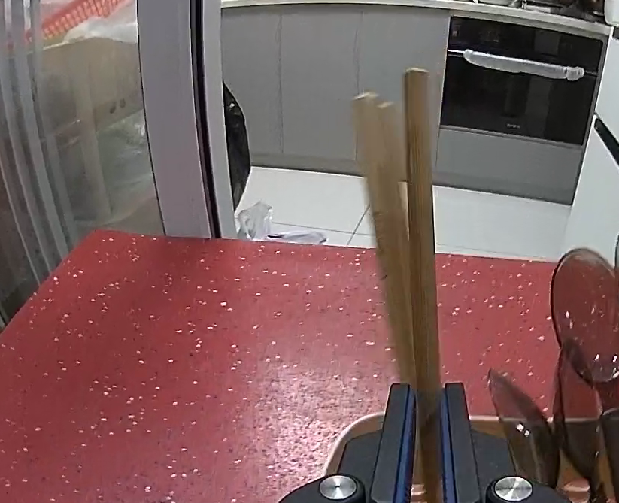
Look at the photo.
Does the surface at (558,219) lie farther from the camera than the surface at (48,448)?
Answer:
yes
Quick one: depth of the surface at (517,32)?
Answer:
1.48 metres
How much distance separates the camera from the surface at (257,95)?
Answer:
2.02 metres
